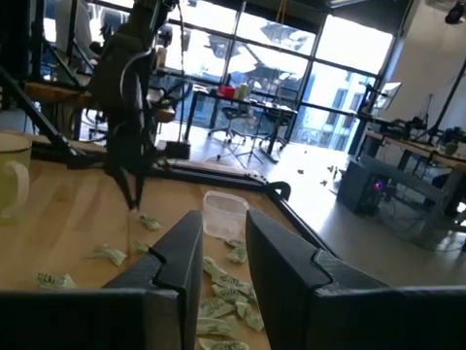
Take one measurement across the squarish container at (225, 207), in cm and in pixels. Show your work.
Physical size ≈ 8.5 cm
Edge pixels: (219, 238), (228, 195)
Size in pixels = √((228 − 219)² + (238 − 195)²) = 44 px
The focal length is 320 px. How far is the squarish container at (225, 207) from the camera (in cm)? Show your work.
Distance = focal length × physical size ÷ size in pixels = 320 × 8.5 ÷ 44 = 61.8 cm
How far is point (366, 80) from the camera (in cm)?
451.8
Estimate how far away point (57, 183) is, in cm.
62.6
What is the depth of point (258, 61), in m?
4.401
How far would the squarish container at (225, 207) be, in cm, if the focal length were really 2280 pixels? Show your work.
Distance = focal length × physical size ÷ size in pixels = 2280 × 8.5 ÷ 44 = 440.5 cm
